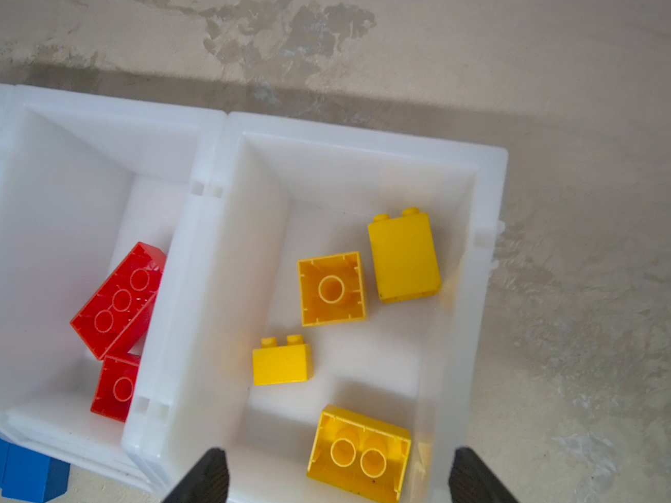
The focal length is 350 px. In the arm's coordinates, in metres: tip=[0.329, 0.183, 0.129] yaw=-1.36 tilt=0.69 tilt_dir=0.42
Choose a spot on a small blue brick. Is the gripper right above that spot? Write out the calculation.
Small blue brick: at (34, 482)
Where the gripper would land: (367, 410)
Error right in the image ≈ -0.210 m
Error up in the image ≈ -0.044 m
Image right, in the arm's axes = (cos(yaw), sin(yaw)) = (cos(-1.36), sin(-1.36)) = (0.209, -0.978)
Image up, in the arm's axes = (-sin(yaw), cos(yaw)) = (0.978, 0.209)
Move = error right × image right + error up × image up = -0.210 × (0.209, -0.978) + (-0.044) × (0.978, 0.209) = (-0.087, 0.196) m
Target = tip + move = (0.329, 0.183) + (-0.087, 0.196) = (0.242, 0.379) m
Distance to move = √((-0.087)² + 0.196²) = 0.214 m
Lined up (within 0.02 m)? 0.214 ≥ 0.02, so no
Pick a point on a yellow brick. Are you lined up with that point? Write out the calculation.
Yellow brick: at (405, 259)
Where the gripper would land: (367, 410)
Error right in the image ≈ 0.023 m
Error up in the image ≈ 0.074 m
Image right, in the arm's axes = (cos(yaw), sin(yaw)) = (cos(-1.36), sin(-1.36)) = (0.209, -0.978)
Image up, in the arm's axes = (-sin(yaw), cos(yaw)) = (0.978, 0.209)
Move = error right × image right + error up × image up = 0.023 × (0.209, -0.978) + 0.074 × (0.978, 0.209) = (0.077, -0.007) m
Target = tip + move = (0.329, 0.183) + (0.077, -0.007) = (0.406, 0.176) m
Distance to move = √(0.077² + (-0.007)²) = 0.077 m
Lined up (within 0.02 m)? 0.077 ≥ 0.02, so no
